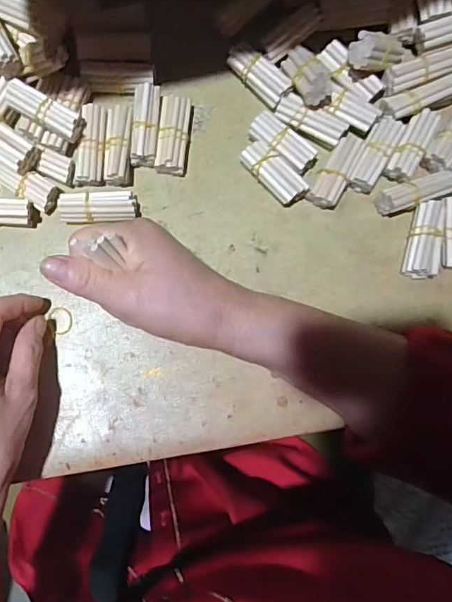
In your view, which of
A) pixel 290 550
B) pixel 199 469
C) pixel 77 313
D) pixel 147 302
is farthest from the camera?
pixel 199 469

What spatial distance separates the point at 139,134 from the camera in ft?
1.161

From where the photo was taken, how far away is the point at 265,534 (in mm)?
355

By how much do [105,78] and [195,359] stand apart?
0.223 m

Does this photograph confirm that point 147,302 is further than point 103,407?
No

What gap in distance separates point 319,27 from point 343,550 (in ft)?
1.213

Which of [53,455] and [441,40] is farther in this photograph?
[441,40]

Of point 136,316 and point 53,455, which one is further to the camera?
point 53,455

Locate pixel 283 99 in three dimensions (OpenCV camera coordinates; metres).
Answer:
(0.037, -0.146, 0.373)

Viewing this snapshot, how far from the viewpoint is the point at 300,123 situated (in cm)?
37.4

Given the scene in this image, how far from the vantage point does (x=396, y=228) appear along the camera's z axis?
388 millimetres

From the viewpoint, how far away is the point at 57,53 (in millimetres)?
330

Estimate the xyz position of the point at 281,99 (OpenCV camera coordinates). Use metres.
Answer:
(0.035, -0.147, 0.373)

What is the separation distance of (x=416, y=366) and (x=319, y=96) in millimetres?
196

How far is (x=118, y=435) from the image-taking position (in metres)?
0.338

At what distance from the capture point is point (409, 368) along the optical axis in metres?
0.304

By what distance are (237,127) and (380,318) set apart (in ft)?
0.593

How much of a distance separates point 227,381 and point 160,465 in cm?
22.2

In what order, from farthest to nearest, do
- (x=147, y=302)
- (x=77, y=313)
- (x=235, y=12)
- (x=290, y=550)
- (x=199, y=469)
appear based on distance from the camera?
(x=199, y=469)
(x=235, y=12)
(x=77, y=313)
(x=290, y=550)
(x=147, y=302)

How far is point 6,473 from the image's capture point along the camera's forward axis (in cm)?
27.1

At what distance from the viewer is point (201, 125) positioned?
0.383 metres

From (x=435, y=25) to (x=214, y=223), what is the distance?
8.02 inches

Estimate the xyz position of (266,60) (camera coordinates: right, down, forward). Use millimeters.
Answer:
(25, -176, 375)
